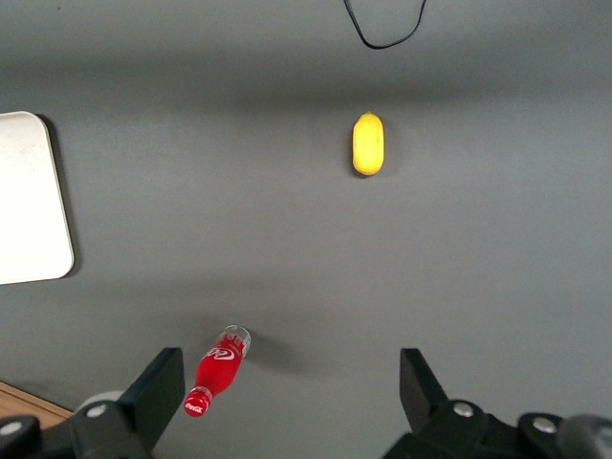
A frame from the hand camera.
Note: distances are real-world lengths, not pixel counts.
Determine the distance from the spot at pixel (179,207) to the spot at pixel (343,433).
Roughly 17.8 in
i need the depth for the spot at pixel (343,433)
Roughly 24.7 in
Using depth, how far is the spot at pixel (255,301) from the spot at pixel (411,49)?
Roughly 17.3 in
What's the z-distance of the spot at pixel (411,49) from the camera?
Roughly 21.1 in
How far does the spot at pixel (273,41) sit from the spot at pixel (474,310)?
Roughly 19.7 in
Is the spot at pixel (273,41) in excess of 10 in from the lens?
Yes
